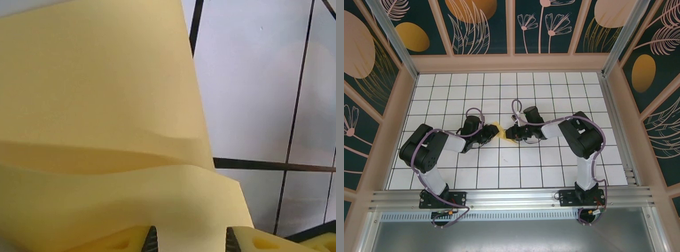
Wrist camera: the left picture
depth reading for the point at 236,117 - 5.4 inches
dist the paper at 65,95 to the point at 51,226 - 1.1 inches
range to the point at 51,226 - 3.0 inches
straight-line distance the point at 127,88 to the point at 294,185 - 5.7 inches
the paper at 65,95 depth from viewpoint - 3.0 inches
more remote of the point at 294,185 and the point at 127,88 - the point at 294,185
which farther the point at 325,32 vs the point at 75,227 - the point at 325,32
